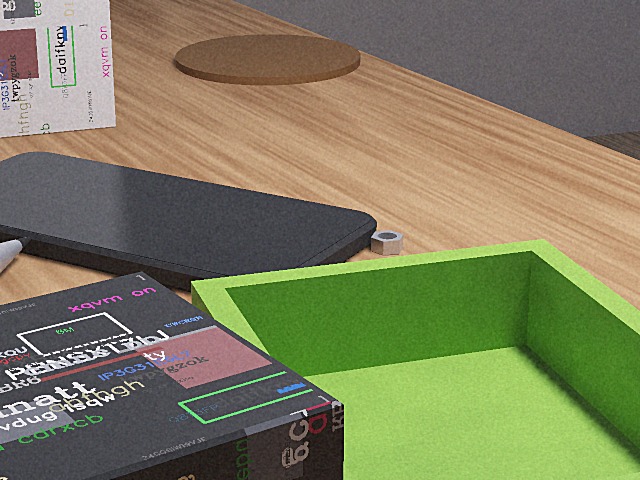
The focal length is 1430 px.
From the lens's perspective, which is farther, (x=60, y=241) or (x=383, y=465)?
(x=60, y=241)

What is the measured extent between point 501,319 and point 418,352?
0.025 metres

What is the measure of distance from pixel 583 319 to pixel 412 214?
0.151 m

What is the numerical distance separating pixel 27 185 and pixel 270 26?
31.4 centimetres

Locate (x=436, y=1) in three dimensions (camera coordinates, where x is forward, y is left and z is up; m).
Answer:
(3.231, -0.263, 0.539)

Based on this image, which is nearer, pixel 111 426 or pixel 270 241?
pixel 111 426

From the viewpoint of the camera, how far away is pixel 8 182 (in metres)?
0.514

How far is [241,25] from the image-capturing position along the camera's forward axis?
0.802m

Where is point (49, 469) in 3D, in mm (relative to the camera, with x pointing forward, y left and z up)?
(195, 37, -31)

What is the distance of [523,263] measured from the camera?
0.387 meters

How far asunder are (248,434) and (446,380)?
176 millimetres

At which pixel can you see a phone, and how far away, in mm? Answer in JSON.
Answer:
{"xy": [166, 222], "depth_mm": 475}

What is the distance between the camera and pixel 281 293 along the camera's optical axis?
0.368 meters

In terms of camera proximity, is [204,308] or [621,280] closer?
[204,308]

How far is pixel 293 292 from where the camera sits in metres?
0.369

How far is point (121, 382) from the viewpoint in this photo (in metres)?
0.220

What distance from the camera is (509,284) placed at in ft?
1.274

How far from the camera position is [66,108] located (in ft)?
1.965
